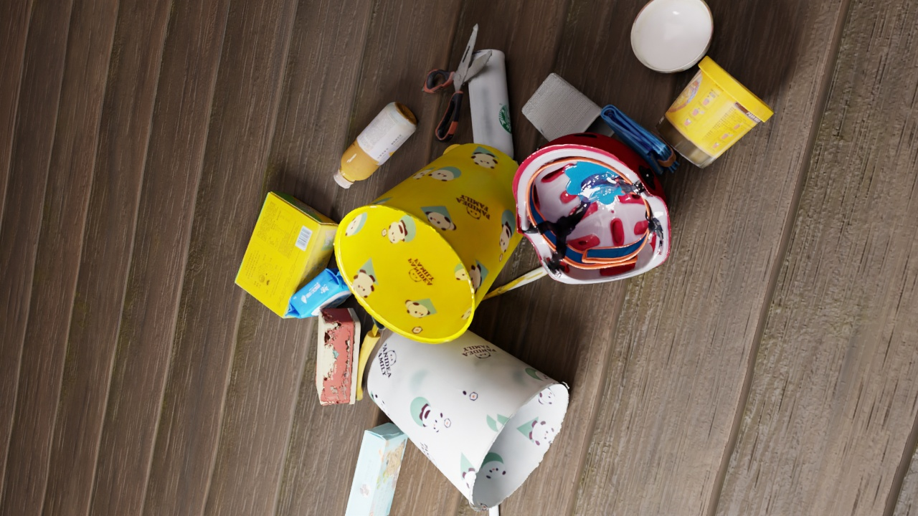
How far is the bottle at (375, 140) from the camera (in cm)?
121.5
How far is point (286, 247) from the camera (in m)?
1.279
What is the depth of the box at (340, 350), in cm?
120.9
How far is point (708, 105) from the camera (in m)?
0.853
